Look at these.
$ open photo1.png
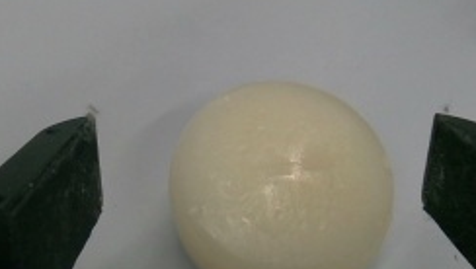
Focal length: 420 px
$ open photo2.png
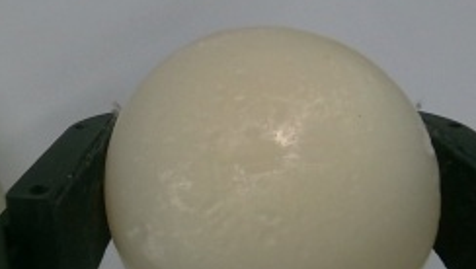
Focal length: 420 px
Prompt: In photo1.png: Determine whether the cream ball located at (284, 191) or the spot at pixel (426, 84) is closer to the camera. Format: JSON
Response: {"estimate": "cream ball located at (284, 191)"}

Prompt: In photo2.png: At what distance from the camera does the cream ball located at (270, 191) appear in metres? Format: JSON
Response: {"estimate_m": 0.070}

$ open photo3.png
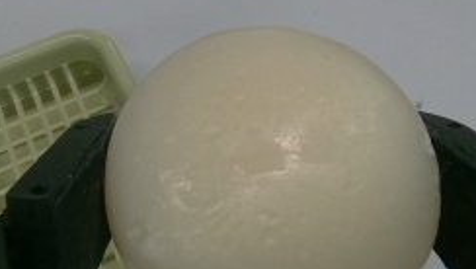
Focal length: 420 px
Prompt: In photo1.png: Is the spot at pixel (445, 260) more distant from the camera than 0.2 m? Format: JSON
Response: {"estimate": false}

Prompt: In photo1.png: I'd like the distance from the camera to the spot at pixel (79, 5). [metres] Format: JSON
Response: {"estimate_m": 0.190}

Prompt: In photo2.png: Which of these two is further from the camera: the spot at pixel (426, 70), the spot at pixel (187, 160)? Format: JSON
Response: {"estimate": "spot at pixel (426, 70)"}

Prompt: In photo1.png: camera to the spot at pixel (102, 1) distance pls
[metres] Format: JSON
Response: {"estimate_m": 0.192}

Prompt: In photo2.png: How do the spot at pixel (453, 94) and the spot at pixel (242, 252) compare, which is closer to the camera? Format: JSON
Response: {"estimate": "spot at pixel (242, 252)"}

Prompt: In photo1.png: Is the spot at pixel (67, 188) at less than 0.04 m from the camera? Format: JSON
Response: {"estimate": false}

